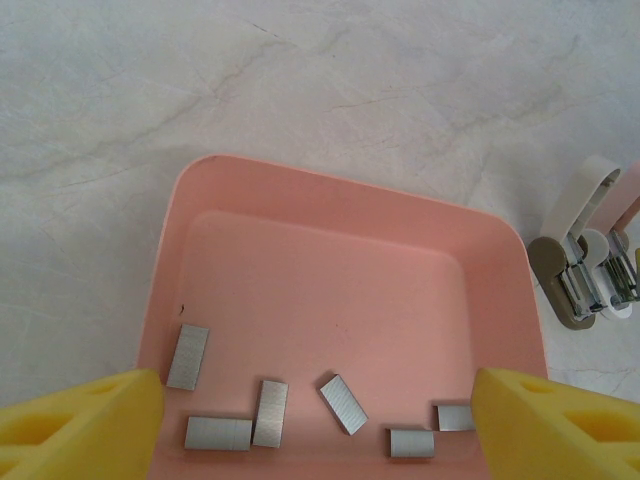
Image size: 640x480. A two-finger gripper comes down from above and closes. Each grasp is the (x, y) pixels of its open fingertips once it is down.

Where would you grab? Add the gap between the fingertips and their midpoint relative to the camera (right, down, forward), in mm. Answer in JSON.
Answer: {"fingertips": [[327, 167], [345, 262]], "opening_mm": 56, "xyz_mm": [12, -15, 212]}

